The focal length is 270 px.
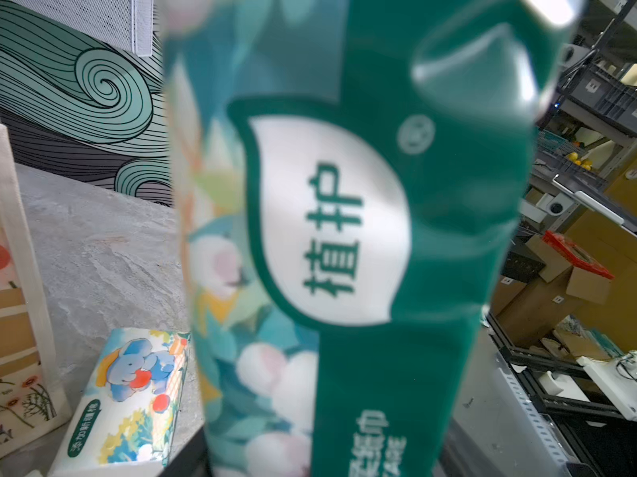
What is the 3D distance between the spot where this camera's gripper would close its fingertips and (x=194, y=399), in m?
0.347

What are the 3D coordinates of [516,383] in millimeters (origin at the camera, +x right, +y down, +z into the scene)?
(464, 318, 599)

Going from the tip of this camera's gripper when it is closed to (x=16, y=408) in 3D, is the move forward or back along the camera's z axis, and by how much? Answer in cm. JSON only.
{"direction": "forward", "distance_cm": 18.2}

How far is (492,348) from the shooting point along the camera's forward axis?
666mm

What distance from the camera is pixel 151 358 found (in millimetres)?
324

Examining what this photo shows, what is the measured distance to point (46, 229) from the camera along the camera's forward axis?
0.482 metres

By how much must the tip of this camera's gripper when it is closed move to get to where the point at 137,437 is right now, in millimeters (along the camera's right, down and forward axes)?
(-182, 132, 174)

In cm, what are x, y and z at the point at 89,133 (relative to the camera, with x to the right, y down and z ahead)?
(-49.7, -21.5, 60.9)

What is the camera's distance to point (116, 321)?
0.404m

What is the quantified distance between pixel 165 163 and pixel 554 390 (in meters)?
1.061

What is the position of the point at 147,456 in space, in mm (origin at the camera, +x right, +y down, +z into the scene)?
(-165, 197, 261)

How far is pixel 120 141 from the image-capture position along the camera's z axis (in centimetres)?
62.3

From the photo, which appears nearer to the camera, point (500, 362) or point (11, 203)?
point (11, 203)

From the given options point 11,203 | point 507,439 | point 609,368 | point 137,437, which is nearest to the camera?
point 11,203

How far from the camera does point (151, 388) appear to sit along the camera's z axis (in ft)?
0.989

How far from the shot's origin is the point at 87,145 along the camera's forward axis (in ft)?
2.035

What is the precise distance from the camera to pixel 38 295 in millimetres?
234

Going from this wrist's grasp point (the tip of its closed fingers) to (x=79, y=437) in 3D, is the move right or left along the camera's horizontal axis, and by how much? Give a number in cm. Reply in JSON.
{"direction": "left", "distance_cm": 22.9}

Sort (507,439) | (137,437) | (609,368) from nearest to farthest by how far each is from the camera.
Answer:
1. (137,437)
2. (507,439)
3. (609,368)

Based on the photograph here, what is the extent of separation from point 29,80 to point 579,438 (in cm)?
134.5

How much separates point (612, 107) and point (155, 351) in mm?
2588

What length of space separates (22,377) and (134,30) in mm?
481

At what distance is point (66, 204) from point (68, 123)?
0.603 feet

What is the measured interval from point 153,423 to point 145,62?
0.602 m

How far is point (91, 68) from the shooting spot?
55.0 centimetres

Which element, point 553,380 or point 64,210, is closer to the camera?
point 64,210
